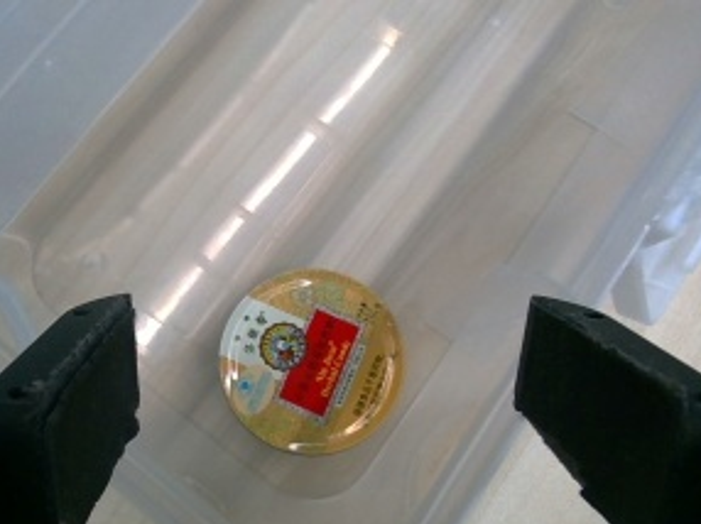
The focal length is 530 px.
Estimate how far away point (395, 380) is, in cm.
19.7
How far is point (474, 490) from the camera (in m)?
0.212
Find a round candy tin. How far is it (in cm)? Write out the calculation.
Location: (312, 358)
Opposite edges: (311, 270), (311, 454)
Apparent size = 454 − 270 = 184 px
True size ≈ 6.8 cm
Depth = focal length × true size ÷ apparent size = 530 × 6.8 ÷ 184 = 19.6 cm
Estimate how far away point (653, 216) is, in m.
0.129
